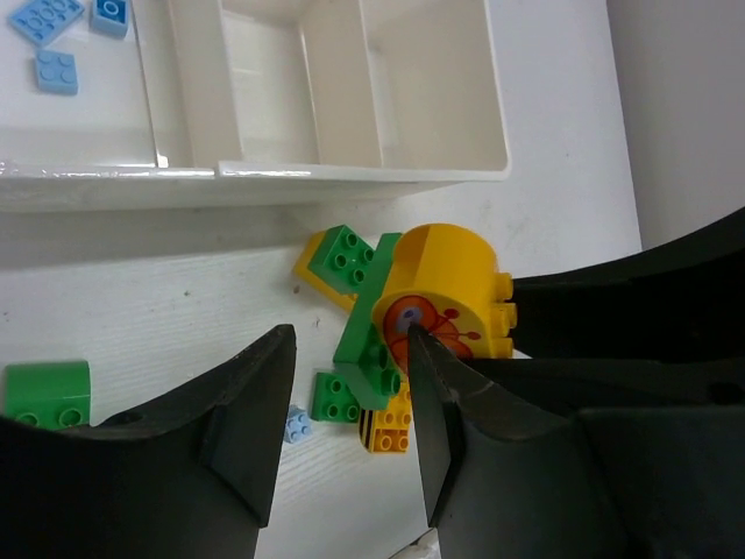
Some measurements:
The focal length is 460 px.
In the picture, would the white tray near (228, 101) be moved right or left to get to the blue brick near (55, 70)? Left.
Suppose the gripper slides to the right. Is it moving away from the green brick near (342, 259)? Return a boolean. True
